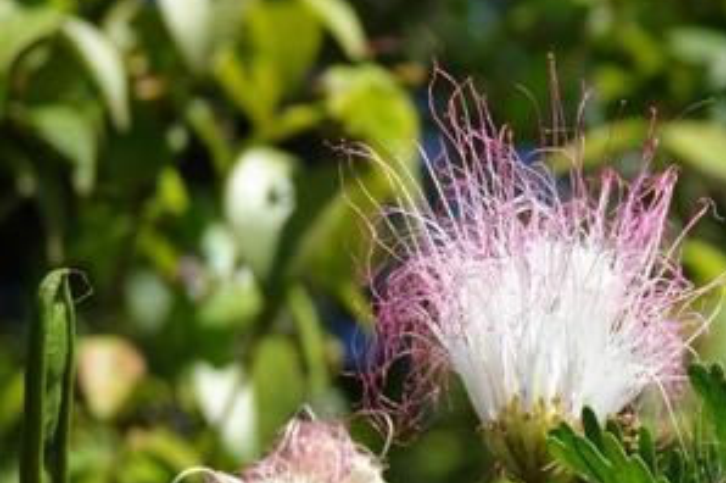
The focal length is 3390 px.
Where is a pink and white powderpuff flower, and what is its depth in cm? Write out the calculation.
Pixel: (529, 284)
Opposite edges: (373, 157), (666, 396)
Size in the image = √((666 − 373)² + (396 − 157)²) = 378 px
Actual size ≈ 5.2 cm
Depth = focal length × actual size / size in the image = 3390 × 5.2 / 378 = 46.6 cm
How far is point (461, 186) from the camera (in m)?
0.48
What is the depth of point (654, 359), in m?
0.47
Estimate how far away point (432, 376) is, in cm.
47.7
